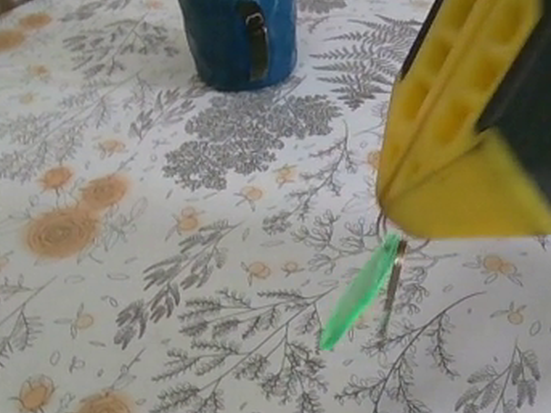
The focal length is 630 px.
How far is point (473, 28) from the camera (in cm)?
14.3
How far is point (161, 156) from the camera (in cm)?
43.9
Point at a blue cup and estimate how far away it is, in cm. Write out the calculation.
Position in the image: (259, 8)
Edge pixels: (183, 16), (294, 13)
Size in pixels = sqrt((294 - 183)**2 + (16 - 13)**2) = 111 px
Actual size ~ 8.1 cm
Distance = focal length * actual size / size in pixels = 630 * 8.1 / 111 = 46.0 cm
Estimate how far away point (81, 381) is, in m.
0.318
